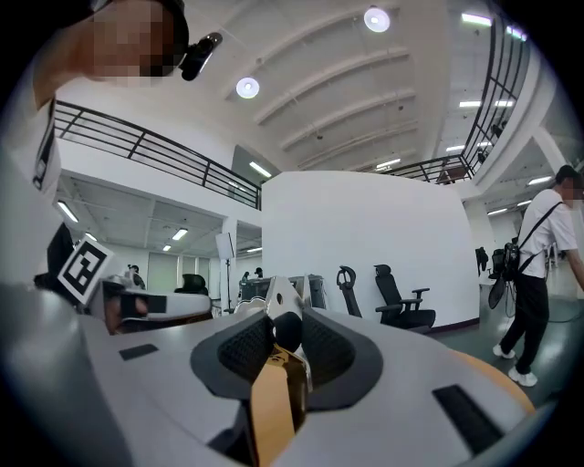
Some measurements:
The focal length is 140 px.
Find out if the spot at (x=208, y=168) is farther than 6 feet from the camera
yep
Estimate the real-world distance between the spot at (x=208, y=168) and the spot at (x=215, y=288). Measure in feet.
17.1 feet
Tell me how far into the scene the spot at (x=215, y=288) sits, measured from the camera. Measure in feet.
18.8 feet
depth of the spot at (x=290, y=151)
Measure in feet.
18.5 feet
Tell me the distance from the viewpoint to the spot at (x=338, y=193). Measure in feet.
8.2 feet
